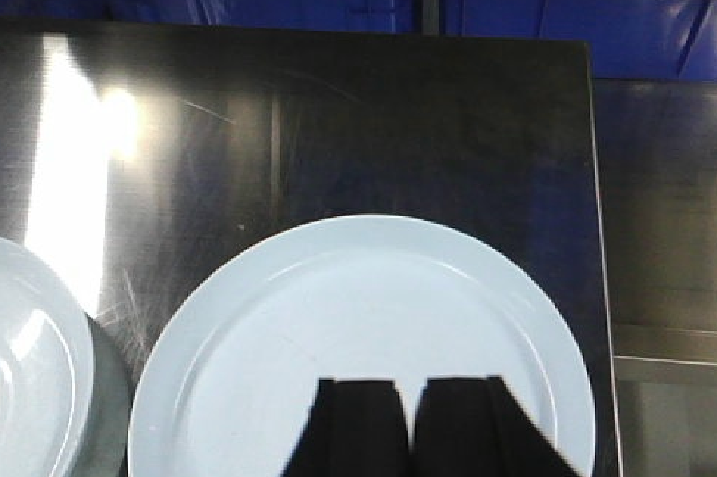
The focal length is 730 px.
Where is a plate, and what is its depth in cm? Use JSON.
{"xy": [357, 298], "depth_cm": 33.9}
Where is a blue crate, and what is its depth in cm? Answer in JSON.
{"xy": [641, 37], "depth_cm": 96.2}
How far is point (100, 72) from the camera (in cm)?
43.2
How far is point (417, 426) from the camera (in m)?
0.10
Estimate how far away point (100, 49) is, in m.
0.44
